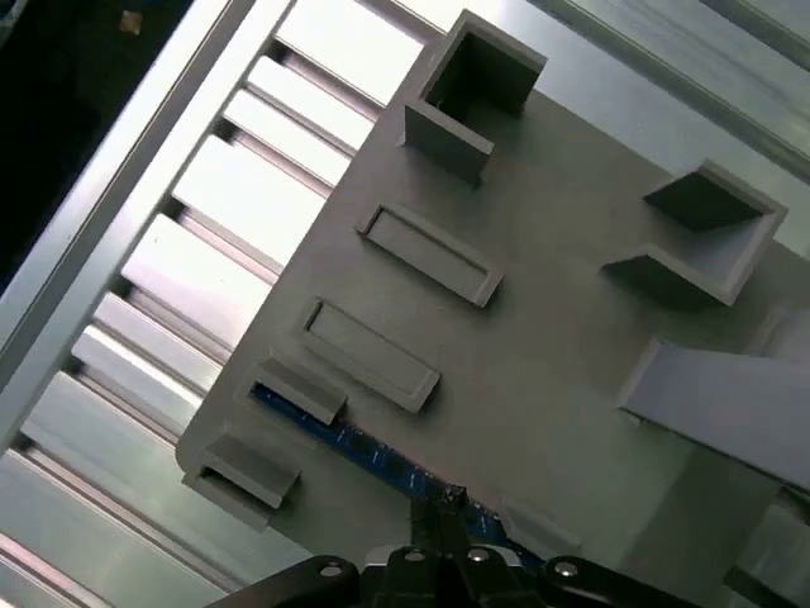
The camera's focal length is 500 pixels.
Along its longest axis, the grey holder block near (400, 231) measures 2in.
